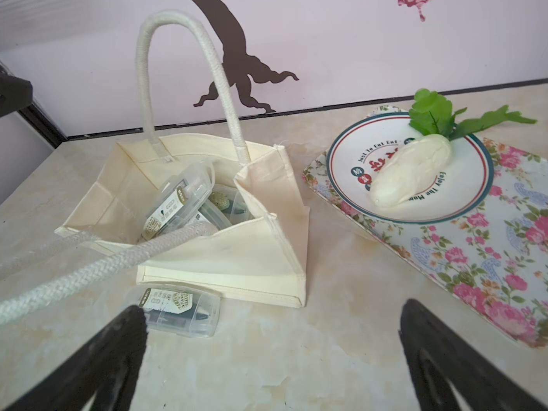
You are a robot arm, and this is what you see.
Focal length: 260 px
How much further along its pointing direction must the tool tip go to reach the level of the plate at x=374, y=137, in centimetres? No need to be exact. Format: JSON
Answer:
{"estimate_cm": 33}
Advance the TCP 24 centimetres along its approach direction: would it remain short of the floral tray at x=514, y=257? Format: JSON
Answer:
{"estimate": false}
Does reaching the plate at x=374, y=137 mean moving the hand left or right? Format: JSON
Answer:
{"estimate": "right"}
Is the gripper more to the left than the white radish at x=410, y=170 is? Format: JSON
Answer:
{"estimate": true}
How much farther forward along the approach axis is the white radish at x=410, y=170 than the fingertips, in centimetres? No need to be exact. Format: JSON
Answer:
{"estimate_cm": 22}
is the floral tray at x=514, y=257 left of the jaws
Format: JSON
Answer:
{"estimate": false}
